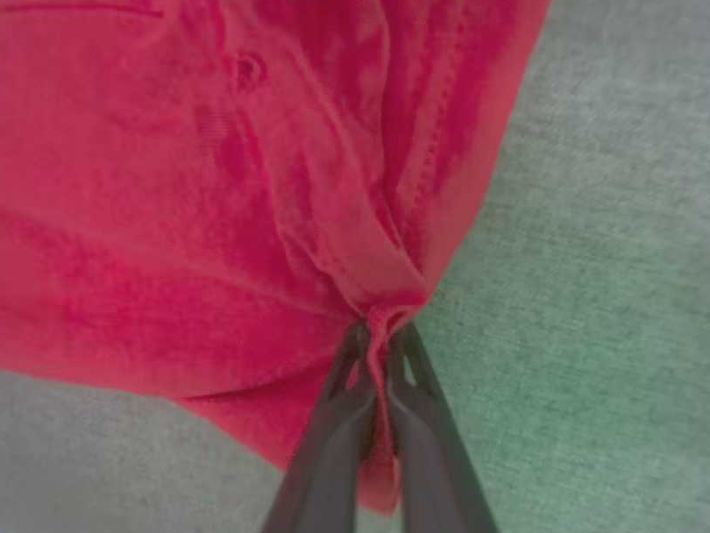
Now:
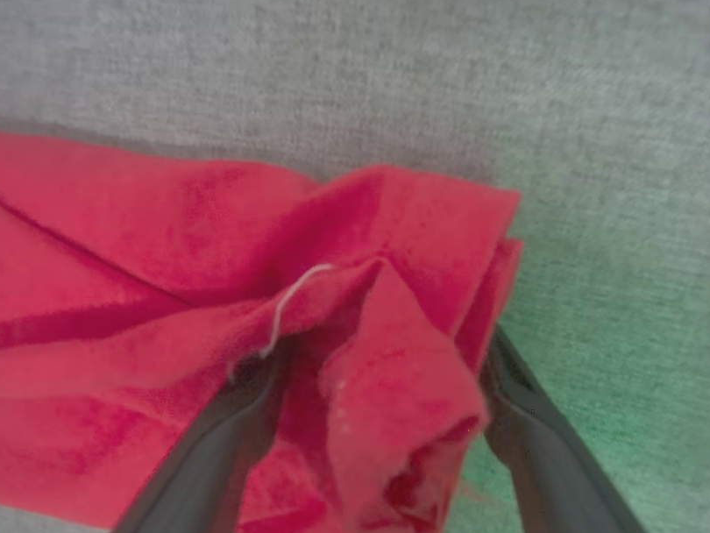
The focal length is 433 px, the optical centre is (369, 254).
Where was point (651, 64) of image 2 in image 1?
out of view
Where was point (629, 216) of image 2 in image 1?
[648, 6]
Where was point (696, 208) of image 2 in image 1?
out of view
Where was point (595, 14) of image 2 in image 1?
out of view
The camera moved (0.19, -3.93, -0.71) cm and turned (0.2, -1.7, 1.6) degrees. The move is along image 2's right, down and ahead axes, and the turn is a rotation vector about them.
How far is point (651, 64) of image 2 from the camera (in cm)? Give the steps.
In image 1: out of view, so can't triangulate
Depth by eye ~ 7.8 cm
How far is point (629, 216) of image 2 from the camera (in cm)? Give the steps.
In image 1: (648, 6)
Lens distortion: small
Without the rotation = (648, 6) rotated by (-0.2, 1.7, -1.6) degrees = (659, -5)
Shift in y = -5 - 216 = -221 px
Pixels from centre = -5 - 254 = -259 px
Depth = (focal length * move down - pixels from centre * move ahead) / shift = (433 * (-3.93) - (-259) * (-0.71)) / (-221) = (-1701.69 - 183.89) / (-221) = -1885.58 / (-221) = 8.5 cm
